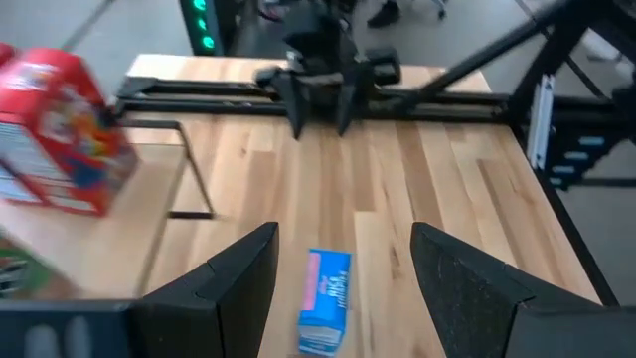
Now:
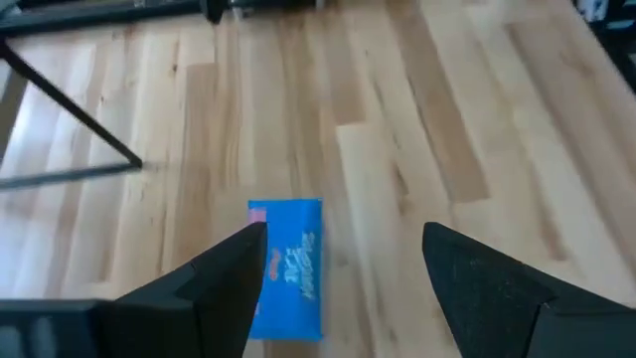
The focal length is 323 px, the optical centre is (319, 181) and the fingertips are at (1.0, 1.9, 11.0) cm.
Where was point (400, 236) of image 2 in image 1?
[392, 295]
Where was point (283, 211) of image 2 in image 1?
[330, 256]
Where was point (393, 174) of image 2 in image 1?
[390, 251]
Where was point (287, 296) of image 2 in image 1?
[328, 306]
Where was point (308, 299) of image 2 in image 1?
[341, 310]
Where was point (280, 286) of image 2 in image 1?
[326, 298]
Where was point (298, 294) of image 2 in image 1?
[335, 305]
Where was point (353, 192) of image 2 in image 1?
[361, 259]
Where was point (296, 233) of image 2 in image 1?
[337, 269]
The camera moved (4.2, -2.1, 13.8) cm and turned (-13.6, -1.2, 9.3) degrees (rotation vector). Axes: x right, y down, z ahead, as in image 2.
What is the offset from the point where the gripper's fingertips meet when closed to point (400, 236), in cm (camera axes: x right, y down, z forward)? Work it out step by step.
Same point in image 1: (392, 295)
Lens distortion: small
With the camera's turn undone = (392, 295) rotated by (13.6, 1.2, -9.3) degrees = (406, 202)
Shift in y = 202 − 236 = -34 px
Pixels from centre = 202 − 181 = 21 px
Depth = (focal length × move down − pixels from centre × move ahead) ÷ shift = (323 × (-2.1) − 21 × 13.8) ÷ (-34) = (-678.3 − 289.8) ÷ (-34) = -968.1 ÷ (-34) = 28.5 cm
Right of the camera = (x − centre x) × depth ÷ focal length = (400 − 319) × 28.5 ÷ 323 = 7.1 cm
Down from the camera = (y − centre y) × depth ÷ focal length = (236 − 181) × 28.5 ÷ 323 = 4.9 cm
Offset = (right, down, depth) − fingertips = (7.1, 4.9, 28.5) − (1.0, 1.9, 11.0) = (6.1, 3.0, 17.5) cm
Between the fingers? no
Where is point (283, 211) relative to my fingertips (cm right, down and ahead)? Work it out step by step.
Same point in image 1: (330, 256)
Lens distortion: small
With the camera's turn undone = (330, 256) rotated by (13.6, 1.2, -9.3) degrees = (342, 175)
Shift in x = 342 − 283 = 59 px
Pixels from centre = 342 − 319 = 23 px
Depth = (focal length × move right − pixels from centre × move ahead) ÷ shift = (323 × 4.2 − 23 × 13.8) ÷ 59 = (1356.6 − 317.4) ÷ 59 = 1039.2 ÷ 59 = 17.6 cm
Right of the camera = (x − centre x) × depth ÷ focal length = (283 − 319) × 17.6 ÷ 323 = -2.0 cm
Down from the camera = (y − centre y) × depth ÷ focal length = (211 − 181) × 17.6 ÷ 323 = 1.6 cm
Offset = (right, down, depth) − fingertips = (-2.0, 1.6, 17.6) − (1.0, 1.9, 11.0) = (-3.0, -0.3, 6.6) cm
Between the fingers? no
